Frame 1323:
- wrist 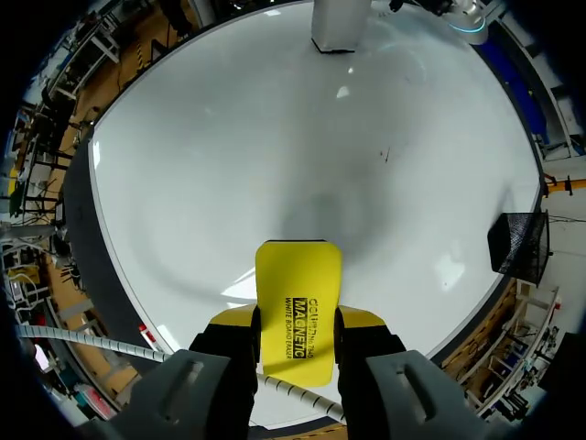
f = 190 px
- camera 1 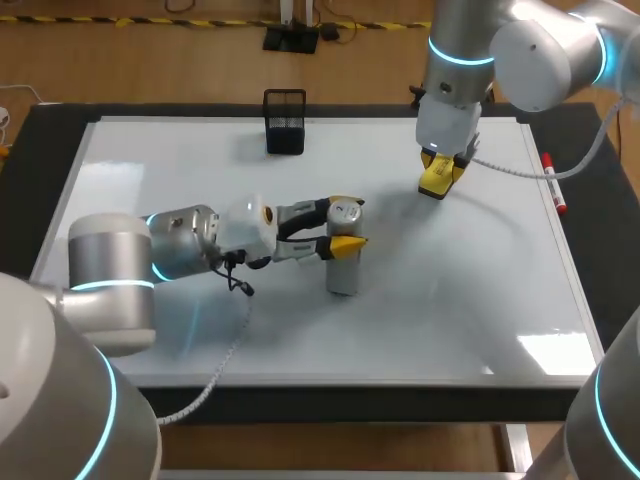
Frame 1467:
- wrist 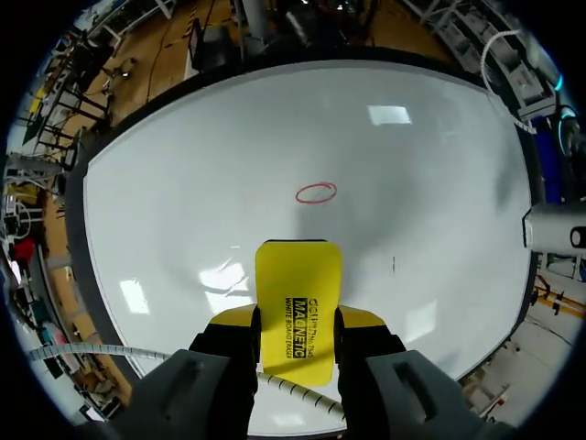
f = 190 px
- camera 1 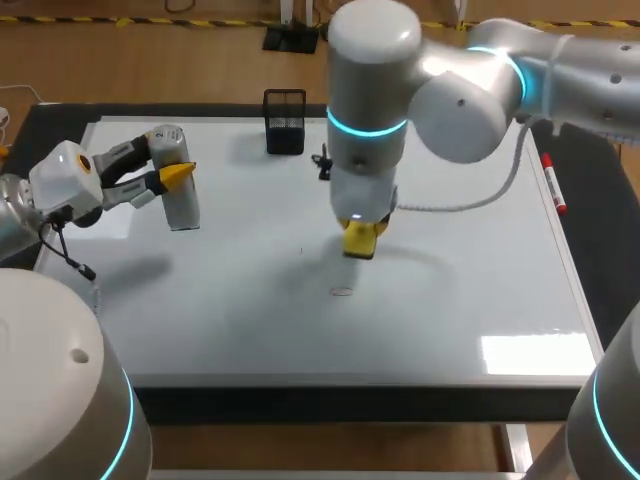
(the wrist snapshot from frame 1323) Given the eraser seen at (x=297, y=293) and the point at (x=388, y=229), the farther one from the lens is the point at (x=388, y=229).
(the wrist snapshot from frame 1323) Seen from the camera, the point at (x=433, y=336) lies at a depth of 176 mm.
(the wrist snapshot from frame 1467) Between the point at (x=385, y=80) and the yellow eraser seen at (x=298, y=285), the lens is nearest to the yellow eraser seen at (x=298, y=285).
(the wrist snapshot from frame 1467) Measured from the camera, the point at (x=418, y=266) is 183 mm away.
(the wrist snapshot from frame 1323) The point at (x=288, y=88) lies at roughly 165 mm from the camera.
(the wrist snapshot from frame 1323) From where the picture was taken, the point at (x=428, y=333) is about 175 mm away.
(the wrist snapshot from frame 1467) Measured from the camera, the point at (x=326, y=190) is 178 mm away.
